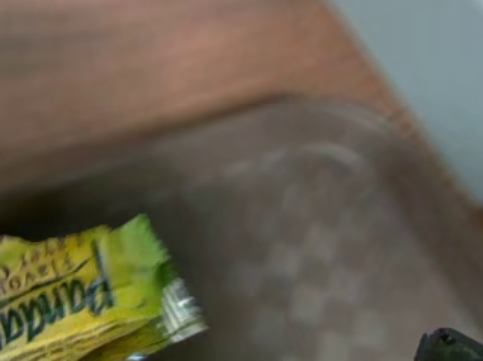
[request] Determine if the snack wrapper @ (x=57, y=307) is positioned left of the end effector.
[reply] Yes
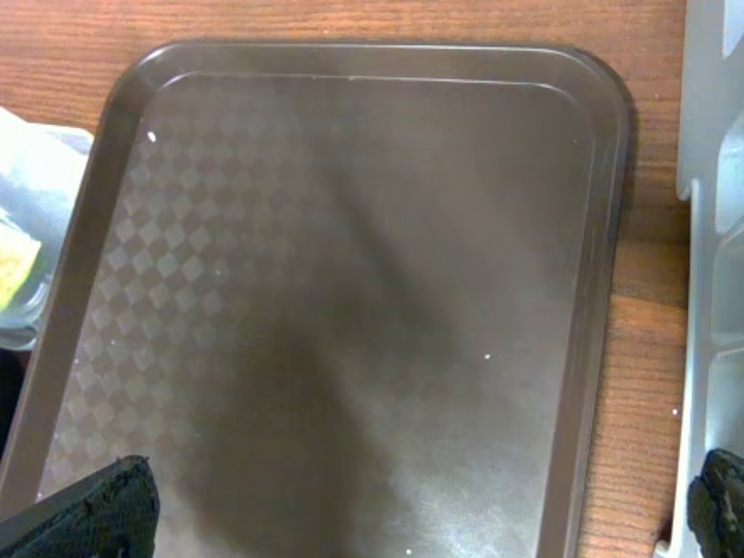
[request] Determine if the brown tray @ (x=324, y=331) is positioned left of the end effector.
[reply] Yes
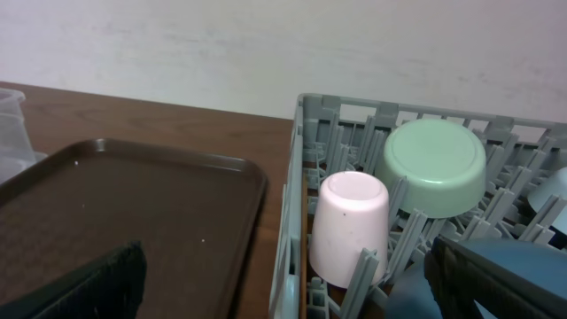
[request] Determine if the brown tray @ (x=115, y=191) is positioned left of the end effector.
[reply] Yes
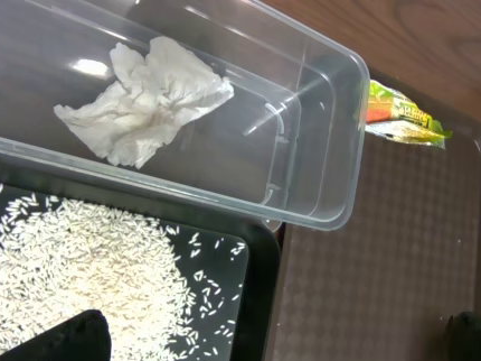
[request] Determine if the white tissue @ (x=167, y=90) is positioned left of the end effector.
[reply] Yes
